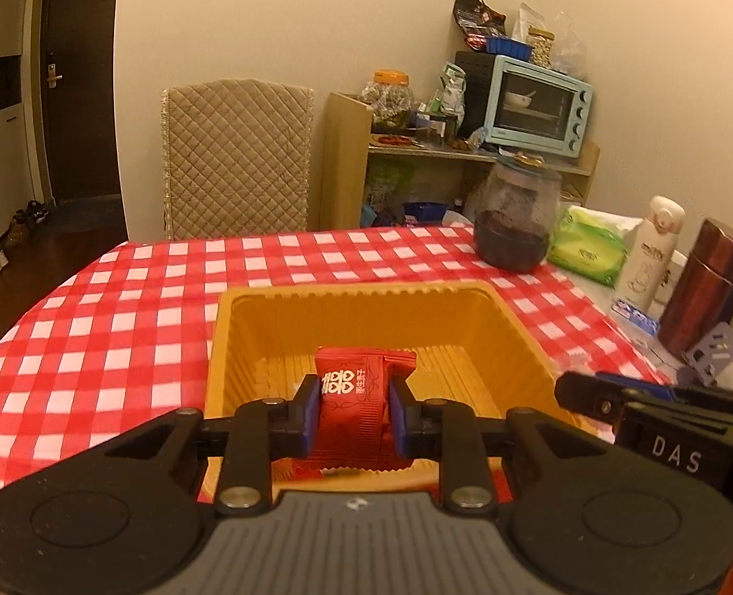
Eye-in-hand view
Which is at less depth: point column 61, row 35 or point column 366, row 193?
point column 366, row 193

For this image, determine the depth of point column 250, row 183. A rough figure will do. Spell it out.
one hundred six centimetres

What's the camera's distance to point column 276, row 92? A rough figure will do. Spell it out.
ninety-seven centimetres

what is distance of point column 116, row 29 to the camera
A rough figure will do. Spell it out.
eighty-four centimetres

